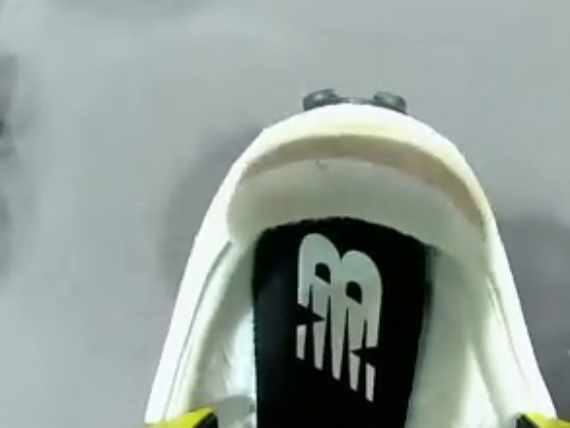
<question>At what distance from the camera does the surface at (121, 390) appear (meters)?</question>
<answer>0.186 meters</answer>
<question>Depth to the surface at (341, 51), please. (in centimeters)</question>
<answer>19.2 centimeters</answer>
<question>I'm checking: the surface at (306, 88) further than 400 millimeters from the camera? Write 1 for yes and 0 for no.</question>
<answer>0</answer>
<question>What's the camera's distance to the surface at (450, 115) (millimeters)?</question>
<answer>182 millimeters</answer>
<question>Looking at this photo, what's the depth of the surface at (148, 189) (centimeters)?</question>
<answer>19.5 centimeters</answer>
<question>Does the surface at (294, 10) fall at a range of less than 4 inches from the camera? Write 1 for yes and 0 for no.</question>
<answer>0</answer>
